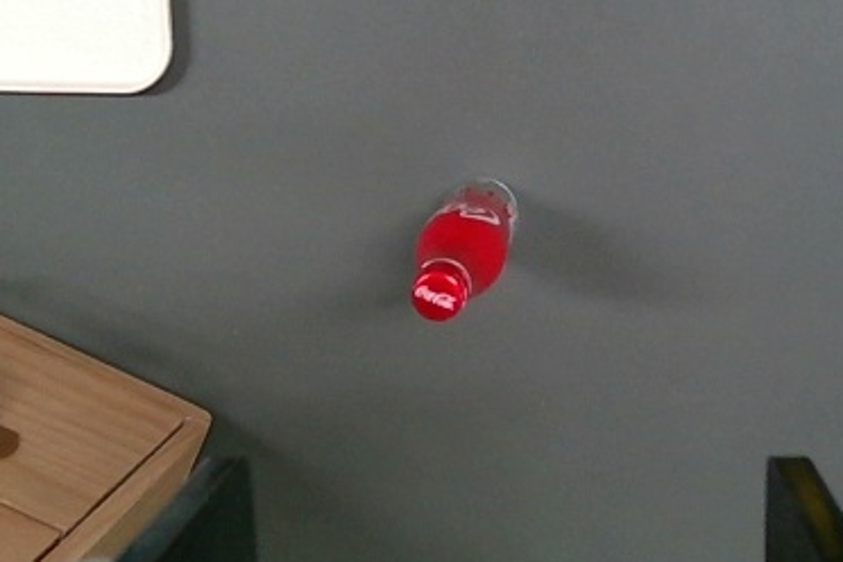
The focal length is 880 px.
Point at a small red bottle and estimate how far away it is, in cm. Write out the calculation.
Pixel: (461, 254)
Endpoints: (420, 239), (503, 260)
Apparent span = sqrt((503 - 420)^2 + (260 - 239)^2) = 86 px
Real span: about 4.9 cm
Distance from the camera = focal length * real span / apparent span = 880 * 4.9 / 86 = 50.1 cm
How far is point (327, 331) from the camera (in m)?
0.636
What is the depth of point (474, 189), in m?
0.590
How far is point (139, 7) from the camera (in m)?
0.600
